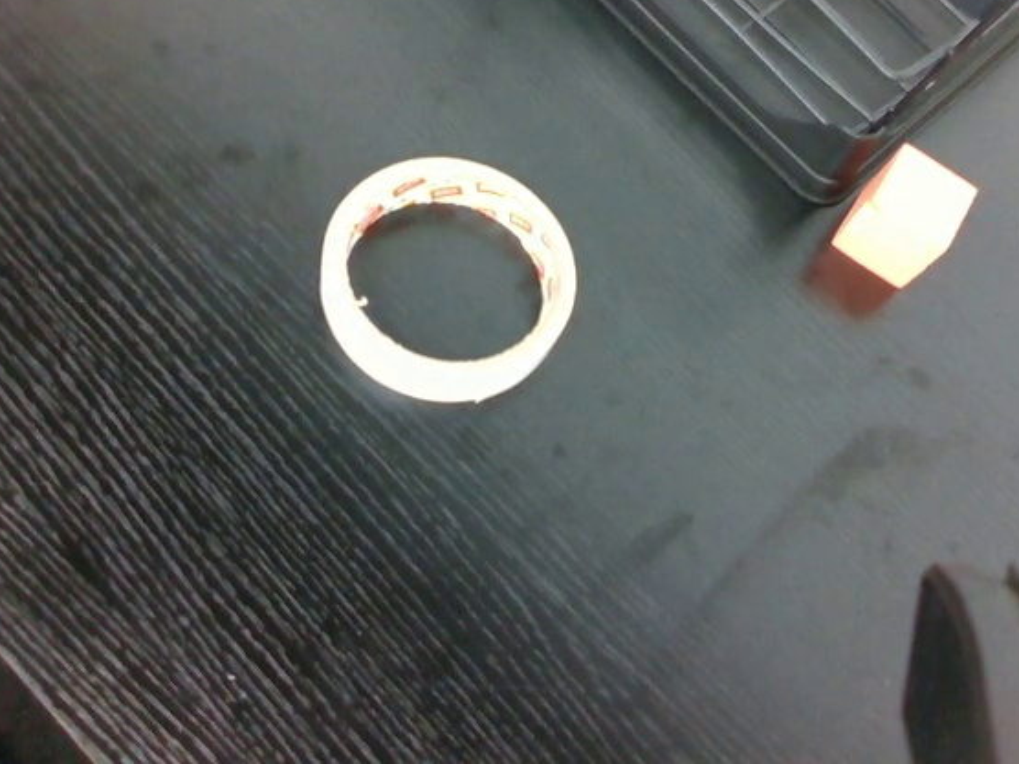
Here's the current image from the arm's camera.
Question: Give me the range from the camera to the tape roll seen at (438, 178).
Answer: That's 0.422 m.

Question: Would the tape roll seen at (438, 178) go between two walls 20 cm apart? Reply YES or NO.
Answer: YES

